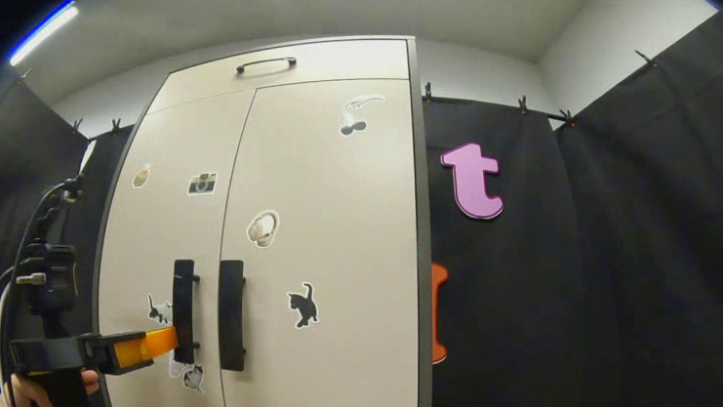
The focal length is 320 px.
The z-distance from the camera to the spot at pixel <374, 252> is 36.0cm.
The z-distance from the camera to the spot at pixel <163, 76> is 55.4cm.
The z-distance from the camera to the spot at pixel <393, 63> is 50.1cm.
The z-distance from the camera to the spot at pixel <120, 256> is 38.1cm.
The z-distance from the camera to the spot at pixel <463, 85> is 169.2cm.
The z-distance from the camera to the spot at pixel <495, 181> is 90.6cm.
